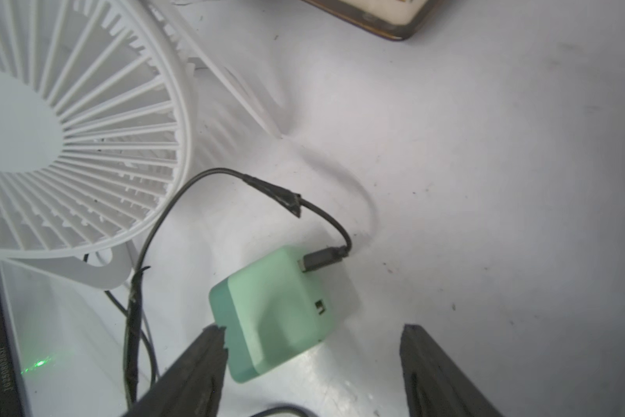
Operator: How far ahead of the fingertips, along the approach axis, is the green plug at 274,312 in m?
Robot: Around 0.011 m forward.
Operator: I need to center on the green plug at 274,312. Shift left or right?
Robot: It's left for the green plug at 274,312.
